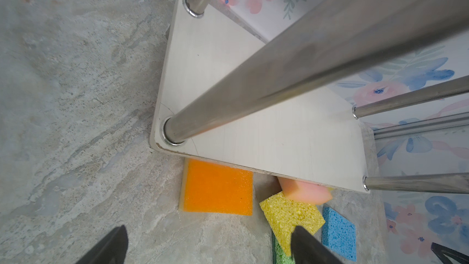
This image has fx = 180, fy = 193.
Query: Would at least one of these be false in the camera view: 'the tan-yellow sponge @ <286, 213> is left of the gripper', 'the gripper is right of the tan-yellow sponge @ <286, 213>'?
Result: yes
Query: Which edge should a side-to-side scan start from, right or left, if the orange sponge @ <217, 187> is meant to come ahead of the pink sponge @ <303, 191>?
Result: left
Query: A box must be placed so both the orange sponge @ <217, 187> and the pink sponge @ <303, 191> are to its right in the image. Which one should it sit just beside, the pink sponge @ <303, 191> or the orange sponge @ <217, 187>?
Result: the orange sponge
